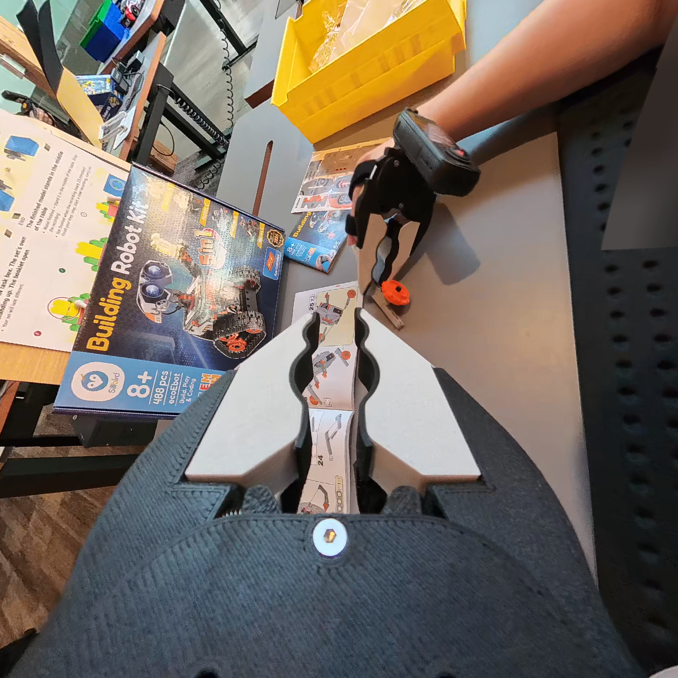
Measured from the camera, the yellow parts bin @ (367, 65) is 41.6 centimeters away.
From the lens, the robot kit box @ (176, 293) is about 37.3 centimeters away.
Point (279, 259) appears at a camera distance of 47.6 centimeters.
